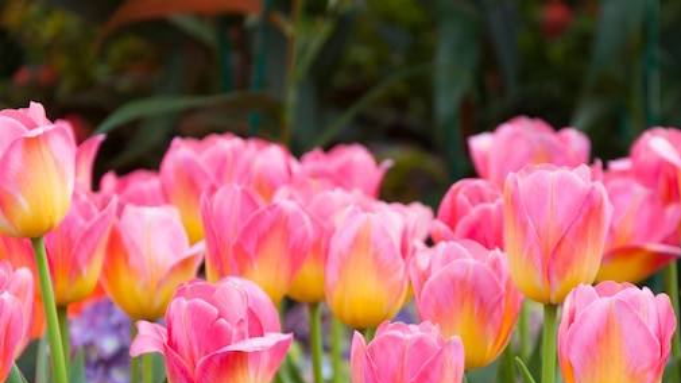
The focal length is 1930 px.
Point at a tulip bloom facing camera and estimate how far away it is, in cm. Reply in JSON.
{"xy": [217, 348], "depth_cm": 76.6}
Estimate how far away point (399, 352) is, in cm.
74.9
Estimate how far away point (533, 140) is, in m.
1.04
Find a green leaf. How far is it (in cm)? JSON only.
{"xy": [188, 105], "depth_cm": 162.8}
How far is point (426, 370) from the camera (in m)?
0.74
